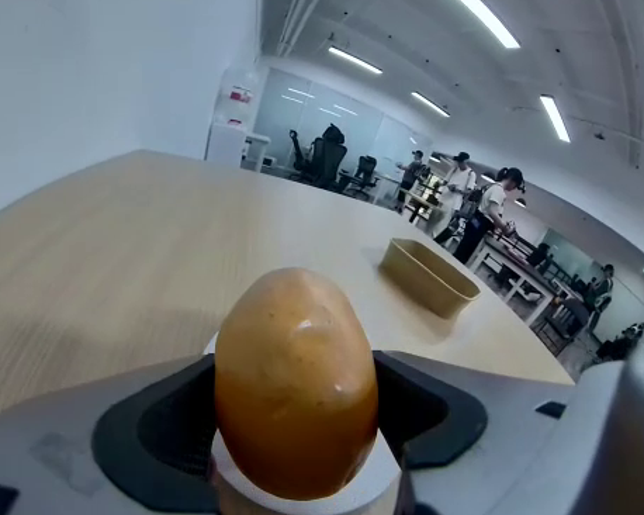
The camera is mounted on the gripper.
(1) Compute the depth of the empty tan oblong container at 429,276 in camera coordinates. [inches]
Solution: 11.5 inches.
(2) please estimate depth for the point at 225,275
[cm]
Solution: 19.7 centimeters.
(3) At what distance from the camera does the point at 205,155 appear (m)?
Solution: 1.409 meters.
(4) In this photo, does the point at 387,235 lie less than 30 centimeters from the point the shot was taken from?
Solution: No.
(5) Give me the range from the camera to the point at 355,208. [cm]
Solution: 66.4 centimeters.
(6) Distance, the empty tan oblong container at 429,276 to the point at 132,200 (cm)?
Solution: 45.5 centimeters.
